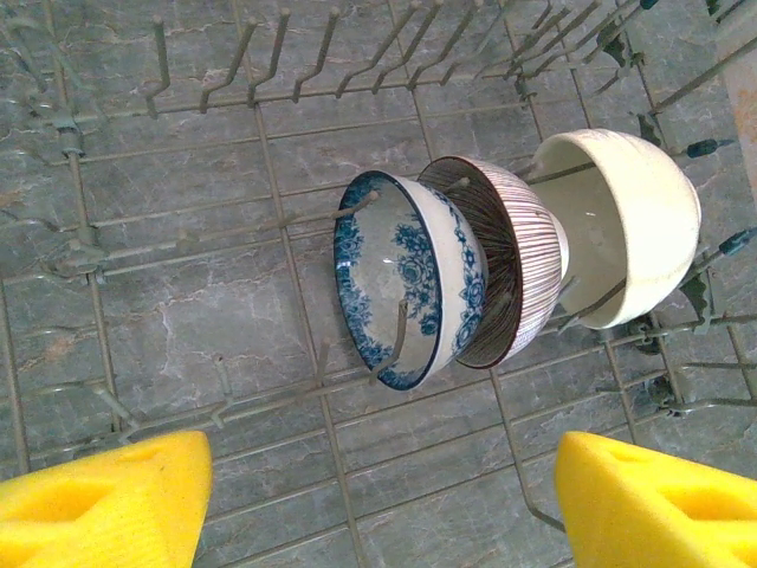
if the hand moves 0.3 m straight ahead, does it still fall short of the plain cream bowl @ (629, 212) Nope
Horizontally speaking, is the brown fine-ribbed bowl @ (511, 221) right of the tool tip? Yep
Of the blue-patterned bowl @ (408, 247) and the dish rack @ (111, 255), which do my fingertips lie closer to? My pick is the blue-patterned bowl.
